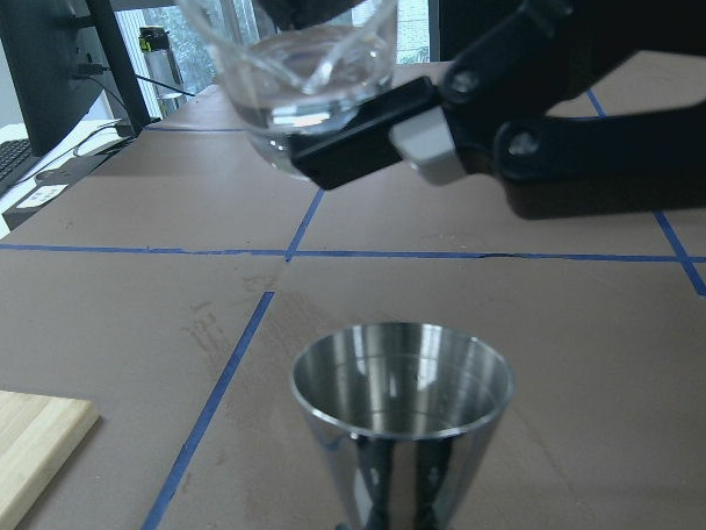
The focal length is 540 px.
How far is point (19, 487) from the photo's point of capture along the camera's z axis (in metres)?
0.36

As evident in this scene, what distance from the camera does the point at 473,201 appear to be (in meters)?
0.66

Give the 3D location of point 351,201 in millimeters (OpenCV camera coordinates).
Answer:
(-2, -81, 691)

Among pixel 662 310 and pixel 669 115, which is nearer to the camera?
pixel 669 115

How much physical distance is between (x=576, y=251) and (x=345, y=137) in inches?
18.68

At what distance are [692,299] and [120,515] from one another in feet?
1.57

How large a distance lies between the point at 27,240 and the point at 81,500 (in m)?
0.45

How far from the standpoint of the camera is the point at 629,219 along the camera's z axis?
0.59 m

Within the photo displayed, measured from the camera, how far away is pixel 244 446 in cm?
38.7

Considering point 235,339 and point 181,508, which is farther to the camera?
point 235,339

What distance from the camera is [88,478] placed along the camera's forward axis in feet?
1.24

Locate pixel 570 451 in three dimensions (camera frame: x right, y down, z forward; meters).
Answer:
(0.144, 0.123, 0.355)

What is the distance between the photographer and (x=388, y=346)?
0.24 m

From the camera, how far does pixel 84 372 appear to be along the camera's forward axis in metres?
0.47

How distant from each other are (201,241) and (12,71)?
16.98 inches

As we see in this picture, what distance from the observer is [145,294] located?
0.56 meters

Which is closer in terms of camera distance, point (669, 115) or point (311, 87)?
point (669, 115)

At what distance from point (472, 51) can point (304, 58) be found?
0.124 ft

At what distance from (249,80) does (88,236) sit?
63.4 centimetres

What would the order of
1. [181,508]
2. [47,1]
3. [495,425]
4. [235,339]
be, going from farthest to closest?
[47,1] → [235,339] → [181,508] → [495,425]

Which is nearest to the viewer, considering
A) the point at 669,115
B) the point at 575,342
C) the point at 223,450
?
the point at 669,115

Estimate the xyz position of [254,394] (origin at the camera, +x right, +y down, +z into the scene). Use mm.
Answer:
(-78, 103, 428)

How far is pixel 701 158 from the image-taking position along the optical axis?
0.10 metres
